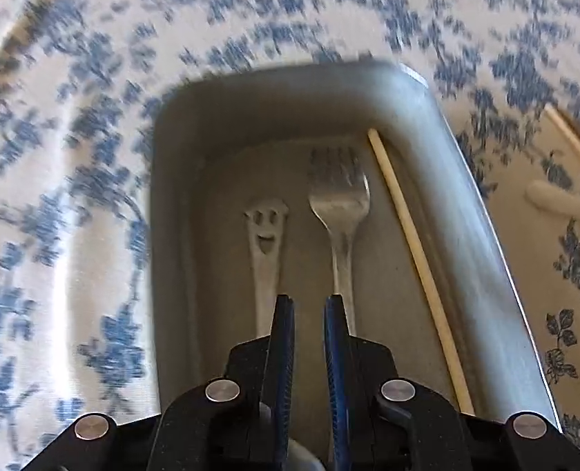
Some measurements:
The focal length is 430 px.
[request] Checking: how far is the gray tray located at [477, 217] from my camera right now? Report lengths in mm. No need to be exact.
[reply] 150 millimetres
[request] Find the depth of the surface at [579, 406]. Report lengths in mm. No need to be exact.
[reply] 155 millimetres
[request] depth from camera for the metal fork located at [340, 210]
Report lengths in mm. No need to be exact.
[reply] 187 millimetres
[request] Let me know whether the surface at [62, 269] is farther from the camera than 100 millimetres. Answer yes or no.
[reply] yes
[request] In this picture, how far from the camera is the surface at [442, 80]? Report lengths in mm. No need to be exact.
[reply] 248 millimetres
[request] So how far away from us is the surface at [211, 198] in this picture? Report lengths in mm. No need to be exact.
[reply] 209 millimetres
